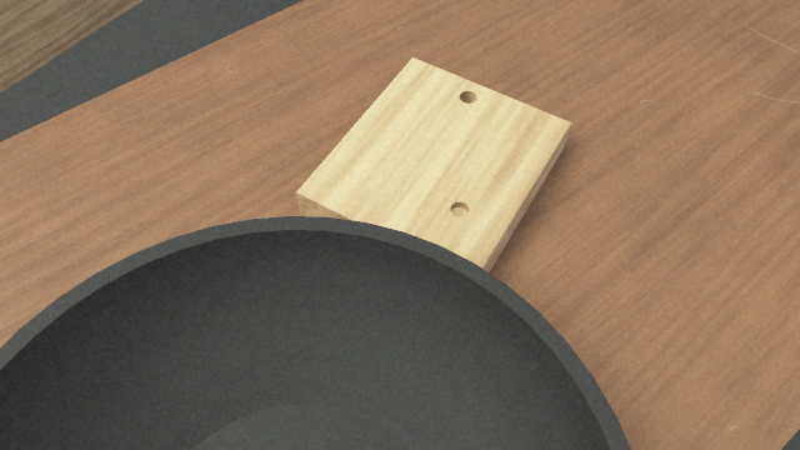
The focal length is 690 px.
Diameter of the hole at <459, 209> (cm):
0.7 cm
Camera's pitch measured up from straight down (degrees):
35°
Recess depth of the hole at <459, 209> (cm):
0.3 cm
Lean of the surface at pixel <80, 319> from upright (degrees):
11°
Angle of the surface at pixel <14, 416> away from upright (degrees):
26°
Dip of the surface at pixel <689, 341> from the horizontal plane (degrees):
0°
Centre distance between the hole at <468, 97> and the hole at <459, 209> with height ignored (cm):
5.8 cm
